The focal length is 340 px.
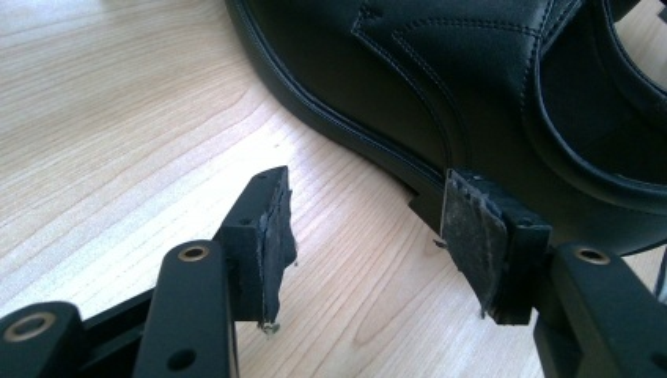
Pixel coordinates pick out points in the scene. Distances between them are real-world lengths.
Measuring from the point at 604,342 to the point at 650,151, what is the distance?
5.98 inches

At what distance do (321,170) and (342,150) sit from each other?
18 mm

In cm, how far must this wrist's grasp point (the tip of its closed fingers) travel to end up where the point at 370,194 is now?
7.0

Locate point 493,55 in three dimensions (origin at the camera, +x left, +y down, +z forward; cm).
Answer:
(-5.7, -4.7, 12.1)

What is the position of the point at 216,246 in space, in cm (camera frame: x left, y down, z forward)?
(2.5, 1.2, 7.3)

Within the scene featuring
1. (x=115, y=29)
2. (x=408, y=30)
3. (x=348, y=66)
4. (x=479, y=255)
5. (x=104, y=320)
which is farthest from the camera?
(x=115, y=29)

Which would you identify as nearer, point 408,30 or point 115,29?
point 408,30

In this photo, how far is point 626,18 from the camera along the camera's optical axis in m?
0.356

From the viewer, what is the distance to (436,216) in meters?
0.178

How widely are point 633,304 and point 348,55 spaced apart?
0.133 meters

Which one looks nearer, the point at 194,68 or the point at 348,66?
the point at 348,66

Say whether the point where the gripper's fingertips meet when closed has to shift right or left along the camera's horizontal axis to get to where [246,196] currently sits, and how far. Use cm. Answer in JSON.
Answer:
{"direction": "left", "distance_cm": 3.2}

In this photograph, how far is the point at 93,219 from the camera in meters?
0.140

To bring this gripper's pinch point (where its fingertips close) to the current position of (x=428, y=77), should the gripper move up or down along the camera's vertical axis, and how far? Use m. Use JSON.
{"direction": "up", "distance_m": 0.052}

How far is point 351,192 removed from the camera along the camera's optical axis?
18.0cm

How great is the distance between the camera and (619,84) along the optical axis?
15.5 centimetres

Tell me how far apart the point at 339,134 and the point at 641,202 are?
0.125m

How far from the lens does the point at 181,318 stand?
55 mm

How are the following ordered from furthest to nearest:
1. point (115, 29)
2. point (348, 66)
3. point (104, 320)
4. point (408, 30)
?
point (115, 29)
point (348, 66)
point (408, 30)
point (104, 320)

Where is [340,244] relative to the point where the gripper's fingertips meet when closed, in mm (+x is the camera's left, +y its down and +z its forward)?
(6, 20, 53)

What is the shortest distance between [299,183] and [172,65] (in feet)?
0.301

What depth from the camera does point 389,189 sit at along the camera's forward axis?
188 millimetres

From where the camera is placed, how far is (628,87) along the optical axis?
15.3cm

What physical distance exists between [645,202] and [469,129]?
0.062 metres

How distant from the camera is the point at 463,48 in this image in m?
0.126

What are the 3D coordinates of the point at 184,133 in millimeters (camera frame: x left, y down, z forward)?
(73, -27, 166)

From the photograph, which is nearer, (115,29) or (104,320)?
(104,320)
